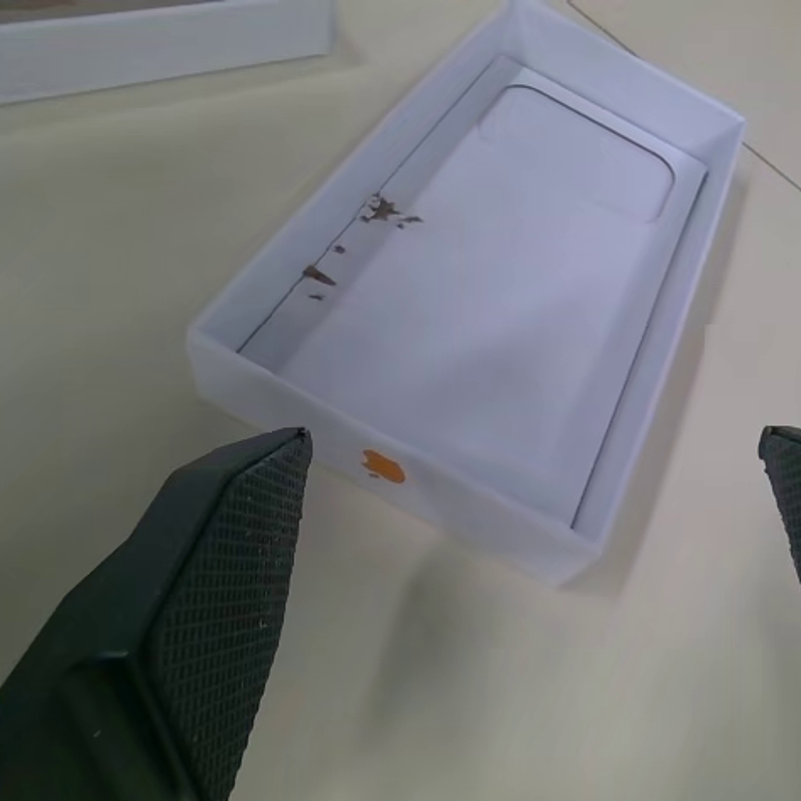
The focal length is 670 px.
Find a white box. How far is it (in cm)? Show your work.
Location: (467, 313)
Opposite edges: (331, 178), (671, 366)
Span in pixels = √((671 - 331)² + (366 - 178)²) = 389 px
Real span ≈ 11.4 cm
Distance = focal length · real span / span in pixels = 670 · 11.4 / 389 = 19.6 cm
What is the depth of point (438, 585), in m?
0.161
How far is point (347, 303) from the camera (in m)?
0.193
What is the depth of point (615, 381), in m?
0.209
